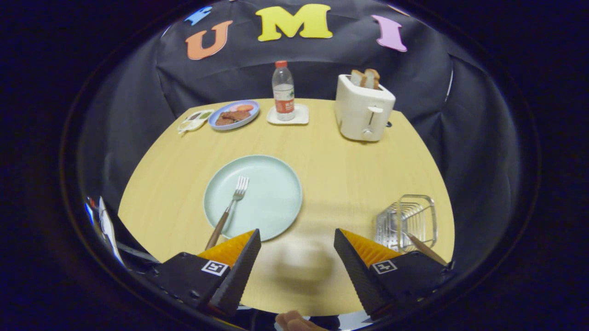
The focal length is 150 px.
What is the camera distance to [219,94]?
669mm

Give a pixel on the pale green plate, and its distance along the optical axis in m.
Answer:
(271, 195), 0.294 m

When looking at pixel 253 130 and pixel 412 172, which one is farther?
pixel 253 130

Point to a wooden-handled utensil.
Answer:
(426, 248)

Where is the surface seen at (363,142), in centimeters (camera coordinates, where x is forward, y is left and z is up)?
(40.0, -18.8, 8.7)

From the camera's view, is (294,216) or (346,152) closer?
(294,216)

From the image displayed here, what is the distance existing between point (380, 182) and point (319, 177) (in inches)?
5.81

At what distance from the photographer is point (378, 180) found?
31.5cm

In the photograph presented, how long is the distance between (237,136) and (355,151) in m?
0.36

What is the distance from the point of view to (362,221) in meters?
0.25

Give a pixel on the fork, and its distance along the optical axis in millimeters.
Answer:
(228, 209), 248 millimeters

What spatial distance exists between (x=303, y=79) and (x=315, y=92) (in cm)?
9.9

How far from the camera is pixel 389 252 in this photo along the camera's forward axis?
79 mm

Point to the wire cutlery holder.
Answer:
[408, 221]

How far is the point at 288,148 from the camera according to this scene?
0.39 metres

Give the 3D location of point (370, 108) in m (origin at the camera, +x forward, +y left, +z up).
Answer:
(0.295, -0.170, 0.163)

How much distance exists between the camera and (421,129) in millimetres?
670

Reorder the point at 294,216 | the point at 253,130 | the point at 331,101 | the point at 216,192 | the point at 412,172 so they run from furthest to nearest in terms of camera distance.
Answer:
the point at 331,101 > the point at 253,130 > the point at 412,172 > the point at 216,192 > the point at 294,216

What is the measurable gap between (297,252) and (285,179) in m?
0.17

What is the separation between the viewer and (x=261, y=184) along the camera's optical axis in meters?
0.31

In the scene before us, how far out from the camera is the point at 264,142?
1.353 ft
